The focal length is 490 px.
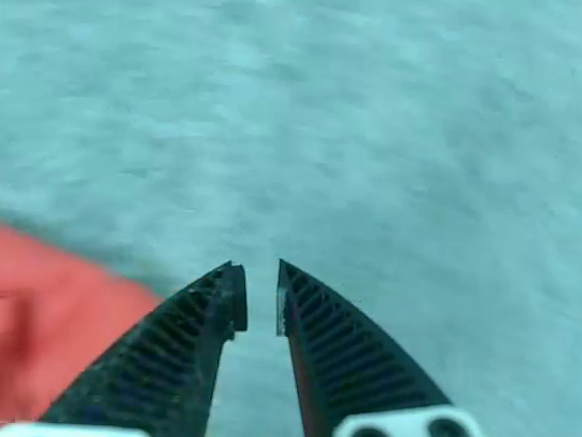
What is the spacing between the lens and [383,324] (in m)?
0.211

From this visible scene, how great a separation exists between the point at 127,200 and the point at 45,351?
6.1 cm

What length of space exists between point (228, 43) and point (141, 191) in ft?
0.220

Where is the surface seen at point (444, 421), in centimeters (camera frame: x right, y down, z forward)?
(2.5, 3.3, 8.0)

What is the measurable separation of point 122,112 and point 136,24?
3.4cm

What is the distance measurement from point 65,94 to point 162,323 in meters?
0.112

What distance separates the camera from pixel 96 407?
0.083 metres

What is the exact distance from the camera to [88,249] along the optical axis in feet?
0.592

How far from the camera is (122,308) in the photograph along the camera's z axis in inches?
7.18

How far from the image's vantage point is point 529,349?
230 millimetres

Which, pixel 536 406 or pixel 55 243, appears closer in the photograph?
pixel 55 243

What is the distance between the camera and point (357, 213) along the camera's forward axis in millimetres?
207

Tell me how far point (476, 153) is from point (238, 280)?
14.1 cm

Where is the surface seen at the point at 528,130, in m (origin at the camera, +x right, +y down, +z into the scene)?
(0.109, -0.040, 0.227)

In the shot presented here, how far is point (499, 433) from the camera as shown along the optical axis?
0.742 feet

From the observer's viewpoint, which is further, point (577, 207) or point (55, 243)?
point (577, 207)

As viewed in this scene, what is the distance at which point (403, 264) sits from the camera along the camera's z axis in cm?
21.3

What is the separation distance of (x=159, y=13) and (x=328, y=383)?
0.154 meters

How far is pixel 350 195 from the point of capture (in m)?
0.206

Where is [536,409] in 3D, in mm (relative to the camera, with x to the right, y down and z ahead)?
(114, 89, 231)
